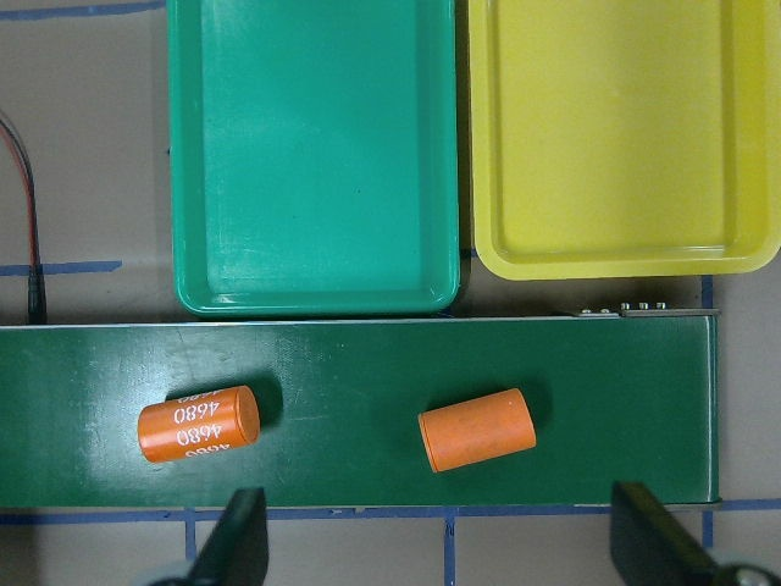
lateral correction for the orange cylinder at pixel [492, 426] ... Right
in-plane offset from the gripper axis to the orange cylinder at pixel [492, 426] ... Right: 6.3 cm; down: 7.3 cm
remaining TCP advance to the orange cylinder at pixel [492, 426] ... 26.5 cm
